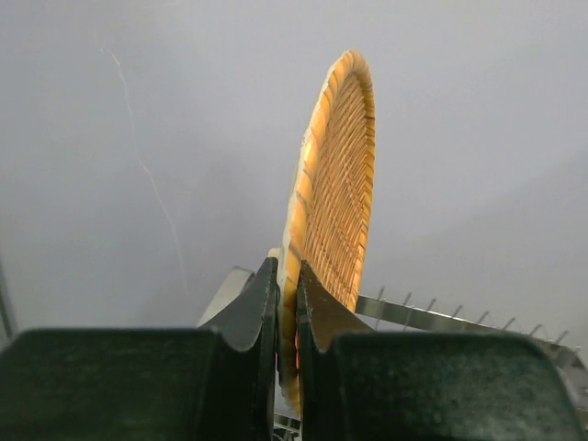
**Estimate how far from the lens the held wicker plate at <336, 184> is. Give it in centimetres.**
19.0

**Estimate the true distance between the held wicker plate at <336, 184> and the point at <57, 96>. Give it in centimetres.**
30.9

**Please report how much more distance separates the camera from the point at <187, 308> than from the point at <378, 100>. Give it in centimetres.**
9.1

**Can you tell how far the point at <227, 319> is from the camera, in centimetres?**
8.5

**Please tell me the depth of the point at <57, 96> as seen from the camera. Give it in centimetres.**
34.0

